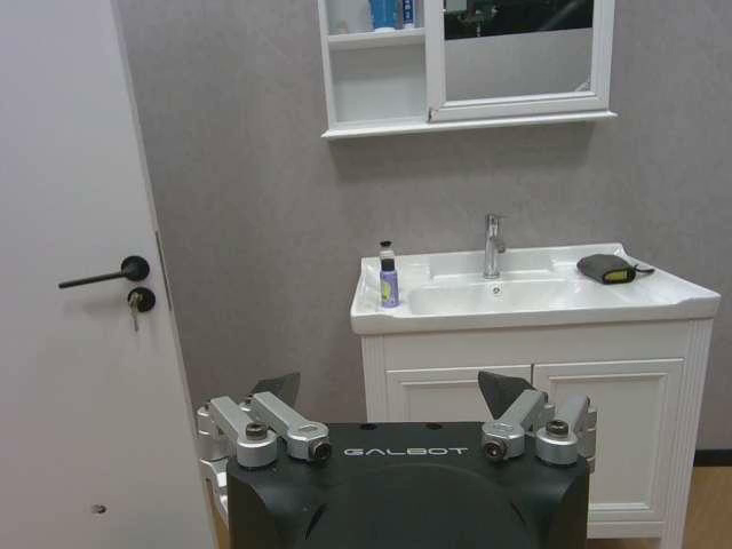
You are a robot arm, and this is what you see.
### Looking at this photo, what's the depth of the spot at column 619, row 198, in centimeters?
about 132.7 cm

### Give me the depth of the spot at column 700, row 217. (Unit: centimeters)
about 133.5 cm

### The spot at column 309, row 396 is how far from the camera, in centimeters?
about 156.1 cm

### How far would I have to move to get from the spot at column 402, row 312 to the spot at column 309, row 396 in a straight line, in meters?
about 0.638 m

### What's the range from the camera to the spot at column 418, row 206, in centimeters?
about 135.8 cm

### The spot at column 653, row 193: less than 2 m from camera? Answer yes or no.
yes

